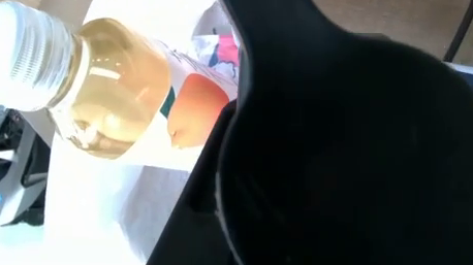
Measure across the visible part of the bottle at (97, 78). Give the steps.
Physical size ≈ 5.5 cm
Edges: (67, 139), (124, 26)
Size in the image = √((124 - 67)² + (139 - 26)²) = 127 px
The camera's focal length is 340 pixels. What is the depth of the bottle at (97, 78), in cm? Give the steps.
Distance = focal length · physical size / size in the image = 340 · 5.5 / 127 = 14.7 cm
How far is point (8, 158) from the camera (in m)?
1.611
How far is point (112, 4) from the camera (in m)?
0.270
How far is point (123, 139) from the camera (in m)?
0.151
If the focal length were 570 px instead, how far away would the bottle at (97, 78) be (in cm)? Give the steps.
Distance = focal length · physical size / size in the image = 570 · 5.5 / 127 = 24.7 cm
